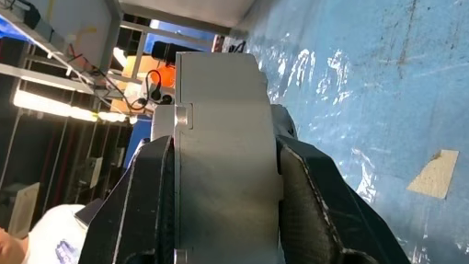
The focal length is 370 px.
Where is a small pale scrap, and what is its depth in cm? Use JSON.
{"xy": [433, 182], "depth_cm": 18.8}
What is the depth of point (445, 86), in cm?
19.7
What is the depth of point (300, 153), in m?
0.080
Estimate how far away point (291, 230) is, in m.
0.079
